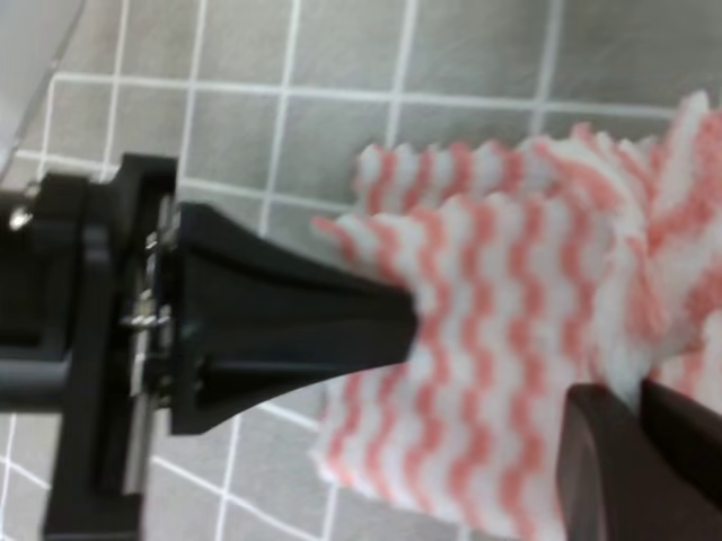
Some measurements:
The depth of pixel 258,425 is 255 mm.
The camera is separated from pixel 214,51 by 267 mm.
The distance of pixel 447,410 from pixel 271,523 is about 94 mm.
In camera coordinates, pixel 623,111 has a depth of 183 mm.
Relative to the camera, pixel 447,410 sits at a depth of 196 mm.
